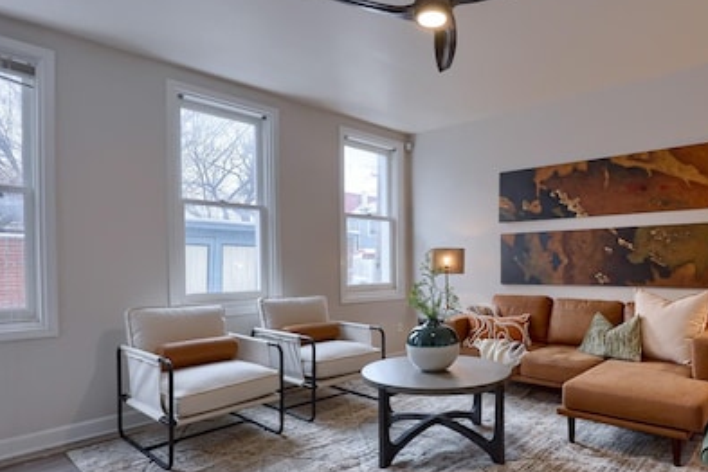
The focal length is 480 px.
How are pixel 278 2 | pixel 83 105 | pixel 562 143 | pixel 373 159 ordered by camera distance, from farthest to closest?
pixel 373 159, pixel 562 143, pixel 83 105, pixel 278 2

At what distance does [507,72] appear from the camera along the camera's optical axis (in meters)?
3.84

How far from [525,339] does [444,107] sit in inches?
93.8

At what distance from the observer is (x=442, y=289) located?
5.26m

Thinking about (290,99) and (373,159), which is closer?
(290,99)

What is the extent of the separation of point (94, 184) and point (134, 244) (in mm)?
470

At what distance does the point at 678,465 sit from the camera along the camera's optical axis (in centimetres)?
239

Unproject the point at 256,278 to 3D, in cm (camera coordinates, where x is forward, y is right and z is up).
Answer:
(445, -84, -40)

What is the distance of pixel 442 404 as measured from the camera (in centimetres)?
360

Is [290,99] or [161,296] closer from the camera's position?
[161,296]

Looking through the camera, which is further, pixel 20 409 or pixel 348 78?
pixel 348 78

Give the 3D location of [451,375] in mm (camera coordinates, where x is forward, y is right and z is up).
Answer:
(2753, 596, -843)

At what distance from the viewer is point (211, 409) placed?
2.91 meters

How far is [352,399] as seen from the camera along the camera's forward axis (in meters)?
4.03

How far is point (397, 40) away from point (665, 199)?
2.51m

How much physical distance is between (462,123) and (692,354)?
3325 mm

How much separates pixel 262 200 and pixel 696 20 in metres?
3.54

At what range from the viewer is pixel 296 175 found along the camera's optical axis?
15.5 feet

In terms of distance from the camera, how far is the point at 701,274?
347cm

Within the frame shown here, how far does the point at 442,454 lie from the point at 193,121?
10.5 feet

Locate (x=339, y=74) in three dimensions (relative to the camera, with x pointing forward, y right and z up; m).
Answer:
(4.01, -0.08, 1.28)

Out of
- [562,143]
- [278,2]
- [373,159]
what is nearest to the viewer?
[278,2]

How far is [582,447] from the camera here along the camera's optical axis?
273cm
